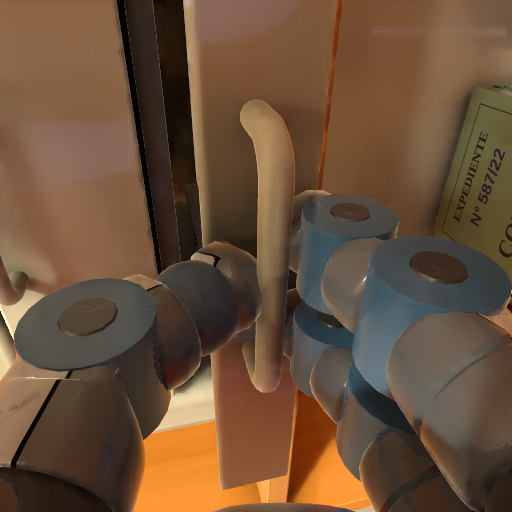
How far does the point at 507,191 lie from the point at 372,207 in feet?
1.636

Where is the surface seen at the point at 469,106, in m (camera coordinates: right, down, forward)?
(0.287, -0.201, 0.540)

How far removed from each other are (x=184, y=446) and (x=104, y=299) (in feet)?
1.307

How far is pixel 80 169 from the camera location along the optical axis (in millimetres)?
156

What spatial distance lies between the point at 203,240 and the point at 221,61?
0.155ft

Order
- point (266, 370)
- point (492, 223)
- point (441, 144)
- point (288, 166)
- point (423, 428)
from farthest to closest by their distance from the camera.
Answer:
point (441, 144) → point (492, 223) → point (266, 370) → point (288, 166) → point (423, 428)

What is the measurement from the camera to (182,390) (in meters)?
0.250

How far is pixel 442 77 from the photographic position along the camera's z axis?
52.5cm

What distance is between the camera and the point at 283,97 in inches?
3.85

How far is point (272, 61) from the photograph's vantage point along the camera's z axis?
0.093 m

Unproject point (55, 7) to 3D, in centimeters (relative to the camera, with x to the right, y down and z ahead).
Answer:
(-6.3, -7.8, 12.7)

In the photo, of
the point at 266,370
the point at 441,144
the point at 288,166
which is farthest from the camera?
the point at 441,144

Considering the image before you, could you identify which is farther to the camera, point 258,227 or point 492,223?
point 492,223

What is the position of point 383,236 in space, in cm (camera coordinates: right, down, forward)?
(2.6, -0.4, 8.2)

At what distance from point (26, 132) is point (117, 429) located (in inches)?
4.88

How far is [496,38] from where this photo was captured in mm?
514

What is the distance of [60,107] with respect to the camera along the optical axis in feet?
0.468

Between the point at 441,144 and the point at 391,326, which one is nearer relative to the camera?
the point at 391,326

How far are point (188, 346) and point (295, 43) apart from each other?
72mm

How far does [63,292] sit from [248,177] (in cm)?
5.3

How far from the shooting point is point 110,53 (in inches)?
5.40

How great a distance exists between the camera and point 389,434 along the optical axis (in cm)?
7.9

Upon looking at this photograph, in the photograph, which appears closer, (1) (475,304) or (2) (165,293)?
(1) (475,304)
